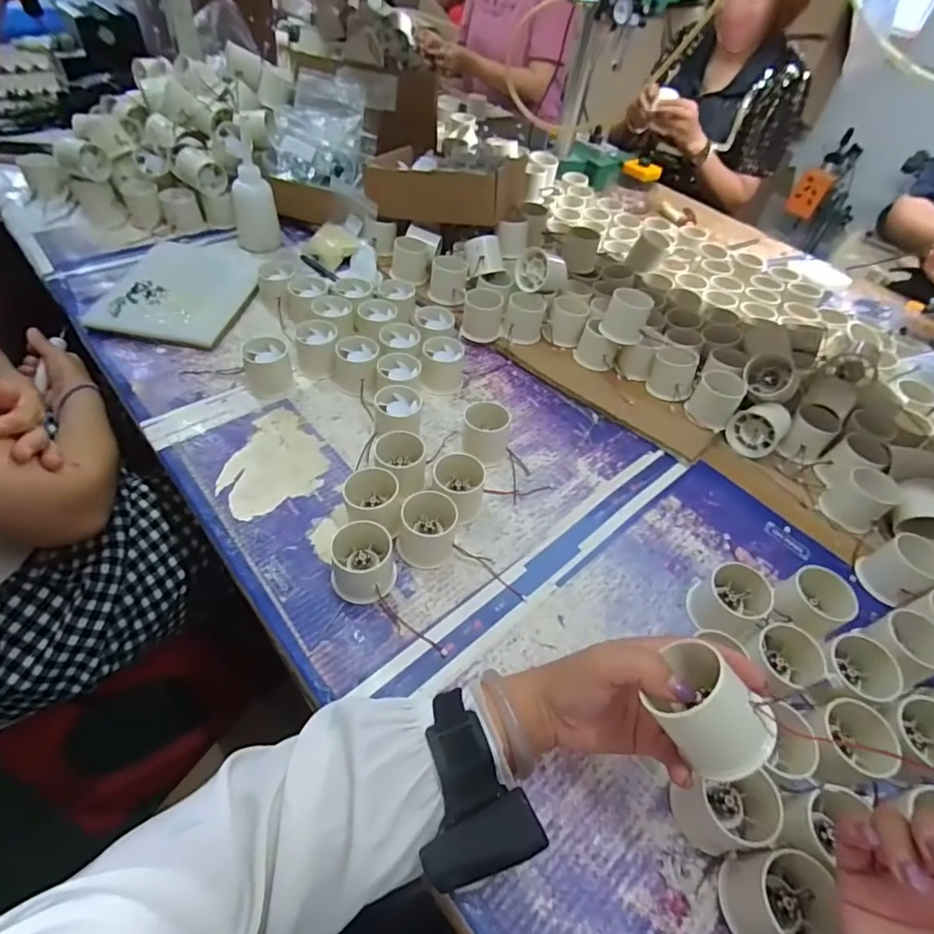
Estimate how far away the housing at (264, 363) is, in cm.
59.7
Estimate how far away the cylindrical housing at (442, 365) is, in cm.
62.5
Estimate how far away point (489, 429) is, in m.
0.524
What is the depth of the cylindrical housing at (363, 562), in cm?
44.3
